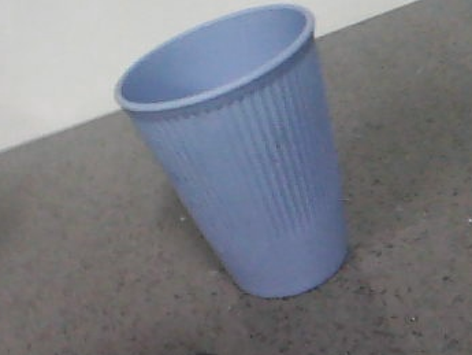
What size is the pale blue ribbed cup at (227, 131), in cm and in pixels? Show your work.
Physical span: about 12.2 cm
Opposite edges: (209, 22), (254, 294)
Span in the image = sqrt((254 - 209)^2 + (294 - 22)^2) = 276 px
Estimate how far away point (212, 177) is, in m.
0.253
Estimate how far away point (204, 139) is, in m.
0.240
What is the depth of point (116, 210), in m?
0.424
